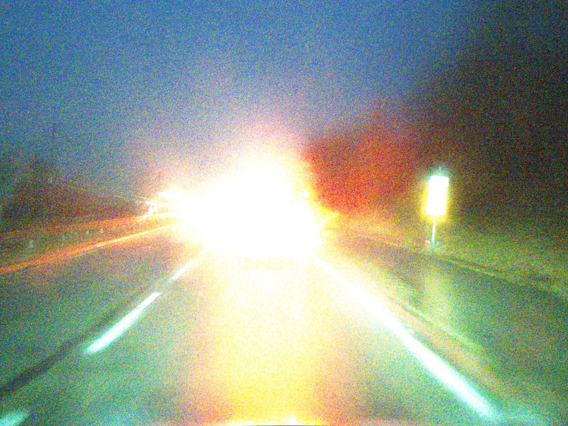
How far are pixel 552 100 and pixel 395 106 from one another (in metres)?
5.38

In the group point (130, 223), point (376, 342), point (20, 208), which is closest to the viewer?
point (376, 342)

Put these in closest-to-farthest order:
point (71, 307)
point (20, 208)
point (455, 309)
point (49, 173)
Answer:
1. point (455, 309)
2. point (71, 307)
3. point (20, 208)
4. point (49, 173)

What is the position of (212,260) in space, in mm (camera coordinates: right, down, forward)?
(-1865, 1175, 14898)

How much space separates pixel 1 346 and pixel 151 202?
2815cm

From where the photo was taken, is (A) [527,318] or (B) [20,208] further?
(B) [20,208]

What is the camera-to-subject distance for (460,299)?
861cm

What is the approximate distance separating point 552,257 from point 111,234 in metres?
15.6

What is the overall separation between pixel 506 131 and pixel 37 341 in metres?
17.4

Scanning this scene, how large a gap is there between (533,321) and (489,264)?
7.55 m

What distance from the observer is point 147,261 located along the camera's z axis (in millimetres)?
14405

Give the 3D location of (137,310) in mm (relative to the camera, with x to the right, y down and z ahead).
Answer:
(-2008, 1275, 7888)

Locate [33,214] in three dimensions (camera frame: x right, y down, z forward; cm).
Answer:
(-2145, 15, 4916)

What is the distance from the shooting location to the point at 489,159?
20.0m

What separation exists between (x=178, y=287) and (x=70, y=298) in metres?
1.82

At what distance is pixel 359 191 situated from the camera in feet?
155

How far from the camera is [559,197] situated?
55.5ft

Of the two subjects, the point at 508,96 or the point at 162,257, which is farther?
the point at 508,96

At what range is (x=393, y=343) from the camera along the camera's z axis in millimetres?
6408

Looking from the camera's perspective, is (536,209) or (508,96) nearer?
(536,209)

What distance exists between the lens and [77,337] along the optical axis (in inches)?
252

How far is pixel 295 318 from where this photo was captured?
7.58 metres

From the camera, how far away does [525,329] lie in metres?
6.58
